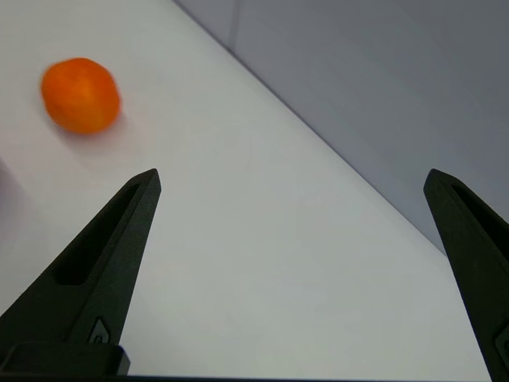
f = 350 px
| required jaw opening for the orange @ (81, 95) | 75 millimeters. |
